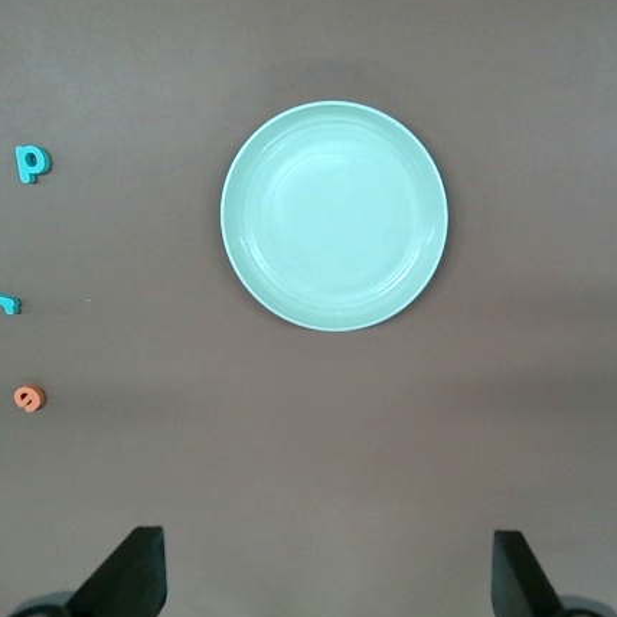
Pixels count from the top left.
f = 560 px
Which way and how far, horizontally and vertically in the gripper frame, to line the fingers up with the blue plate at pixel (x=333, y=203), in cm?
It's 2.0 centimetres to the left and 14.2 centimetres up in the gripper's frame.
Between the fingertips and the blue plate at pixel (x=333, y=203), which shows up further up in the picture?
The blue plate at pixel (x=333, y=203) is further up in the picture.
